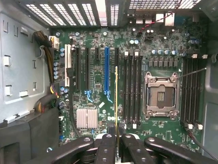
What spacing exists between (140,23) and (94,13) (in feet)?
0.322

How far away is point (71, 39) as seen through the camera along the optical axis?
0.280 m

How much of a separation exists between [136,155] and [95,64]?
229 mm

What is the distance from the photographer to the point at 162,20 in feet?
0.822

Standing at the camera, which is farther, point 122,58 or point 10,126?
point 122,58

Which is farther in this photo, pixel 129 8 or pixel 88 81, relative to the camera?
pixel 88 81

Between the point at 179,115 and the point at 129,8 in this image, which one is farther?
the point at 179,115

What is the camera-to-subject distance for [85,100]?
294 mm

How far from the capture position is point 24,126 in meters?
0.175

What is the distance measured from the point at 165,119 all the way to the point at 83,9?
0.871ft

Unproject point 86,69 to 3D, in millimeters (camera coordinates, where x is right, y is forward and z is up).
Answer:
(-46, 280, 29)

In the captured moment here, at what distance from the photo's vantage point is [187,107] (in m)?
0.282

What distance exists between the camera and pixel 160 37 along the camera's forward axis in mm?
280

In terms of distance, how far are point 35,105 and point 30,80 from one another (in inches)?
1.75

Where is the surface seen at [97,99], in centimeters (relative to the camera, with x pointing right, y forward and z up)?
(-2.4, 29.2, -3.5)

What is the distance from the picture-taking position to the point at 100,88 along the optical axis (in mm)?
291

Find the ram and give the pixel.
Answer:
(116, 97)

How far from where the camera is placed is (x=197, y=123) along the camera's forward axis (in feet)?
0.917
